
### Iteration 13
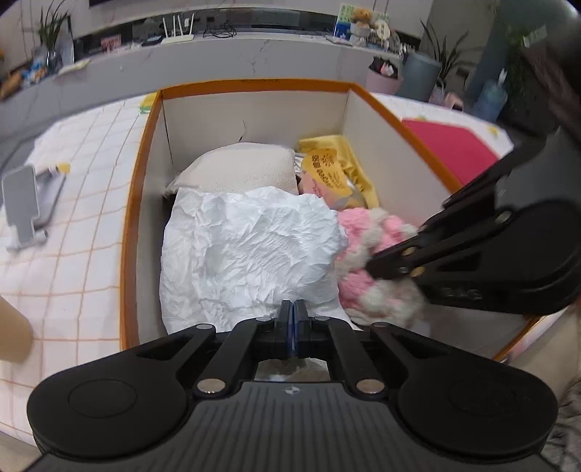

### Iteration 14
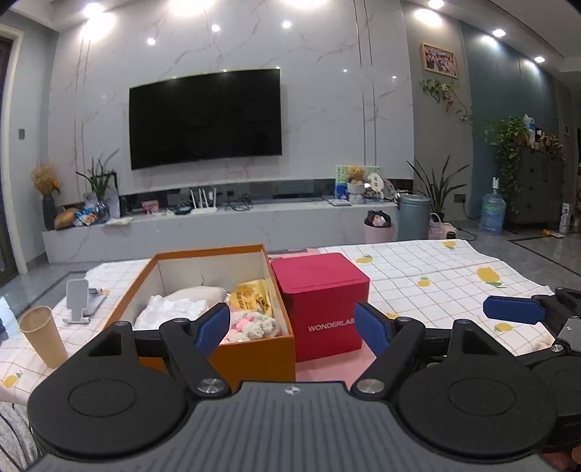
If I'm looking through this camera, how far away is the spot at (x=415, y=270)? 25.6 inches.
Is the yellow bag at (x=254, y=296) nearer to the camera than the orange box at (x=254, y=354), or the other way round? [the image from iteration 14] The orange box.
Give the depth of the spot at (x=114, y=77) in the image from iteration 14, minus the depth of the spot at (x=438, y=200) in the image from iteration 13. 57.3 inches.
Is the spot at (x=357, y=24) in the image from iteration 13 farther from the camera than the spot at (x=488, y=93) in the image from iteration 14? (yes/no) No.
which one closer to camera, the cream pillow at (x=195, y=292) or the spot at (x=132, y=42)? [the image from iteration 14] The cream pillow at (x=195, y=292).
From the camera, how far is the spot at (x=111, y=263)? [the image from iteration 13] 8.8 inches.
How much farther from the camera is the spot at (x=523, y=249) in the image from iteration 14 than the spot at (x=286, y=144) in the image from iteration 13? 60.5 inches.
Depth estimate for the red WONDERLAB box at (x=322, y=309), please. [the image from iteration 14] 13.8 inches.
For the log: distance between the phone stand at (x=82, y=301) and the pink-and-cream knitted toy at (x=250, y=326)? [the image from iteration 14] 16.0 inches.
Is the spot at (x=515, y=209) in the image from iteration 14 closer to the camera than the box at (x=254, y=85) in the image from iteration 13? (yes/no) No.
